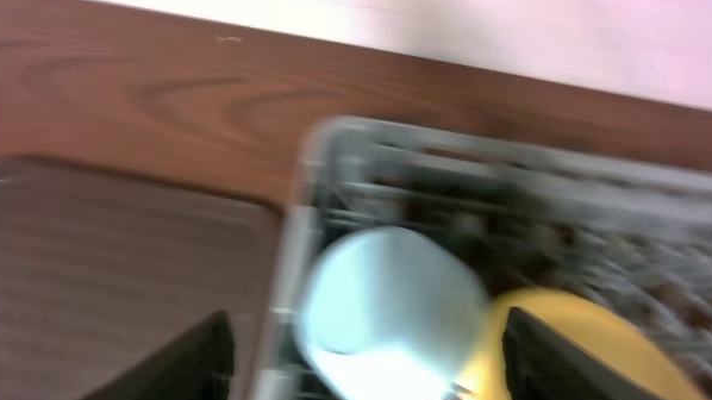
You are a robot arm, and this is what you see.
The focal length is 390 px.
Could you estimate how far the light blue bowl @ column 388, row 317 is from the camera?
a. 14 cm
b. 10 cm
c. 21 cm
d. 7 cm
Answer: c
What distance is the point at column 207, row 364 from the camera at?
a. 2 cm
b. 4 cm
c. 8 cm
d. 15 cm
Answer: c
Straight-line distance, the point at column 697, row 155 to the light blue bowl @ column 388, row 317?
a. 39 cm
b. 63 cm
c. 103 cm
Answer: a
